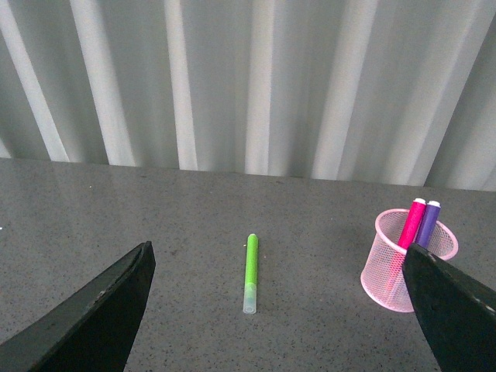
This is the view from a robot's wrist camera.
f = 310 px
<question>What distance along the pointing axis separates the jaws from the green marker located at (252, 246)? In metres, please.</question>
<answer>0.283 metres</answer>
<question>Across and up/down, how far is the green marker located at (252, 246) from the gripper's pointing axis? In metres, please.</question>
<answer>0.002 metres to the left, 0.235 metres down</answer>
